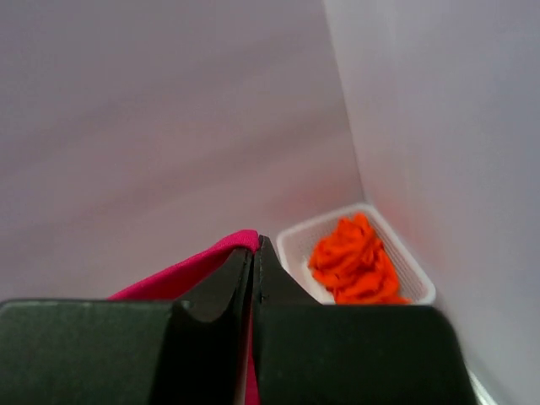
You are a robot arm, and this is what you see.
What's the camera depth reading for the point at (340,87)?
=> 28.4 inches.
What's the camera depth reading for the point at (322,232)?
=> 34.7 inches.
What's the camera depth reading for the point at (491,225)?
=> 15.8 inches.
What's the camera depth reading for the point at (427,293)?
=> 24.4 inches.
What's the camera depth reading for the point at (310,115)?
=> 29.2 inches.
